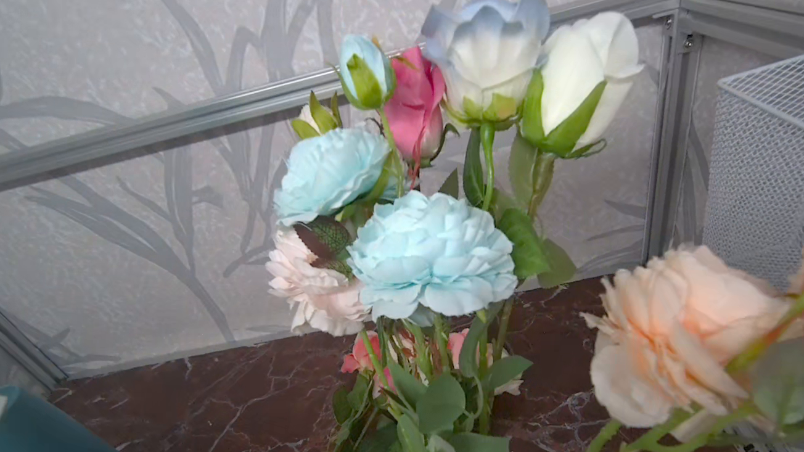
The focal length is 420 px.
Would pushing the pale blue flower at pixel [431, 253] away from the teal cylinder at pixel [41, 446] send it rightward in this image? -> yes
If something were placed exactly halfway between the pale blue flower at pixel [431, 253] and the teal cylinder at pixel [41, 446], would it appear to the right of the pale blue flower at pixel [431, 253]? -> no
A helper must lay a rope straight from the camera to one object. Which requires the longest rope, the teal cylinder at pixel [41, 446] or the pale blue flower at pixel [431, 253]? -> the teal cylinder
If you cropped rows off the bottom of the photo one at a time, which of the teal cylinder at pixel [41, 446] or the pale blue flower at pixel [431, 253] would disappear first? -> the teal cylinder
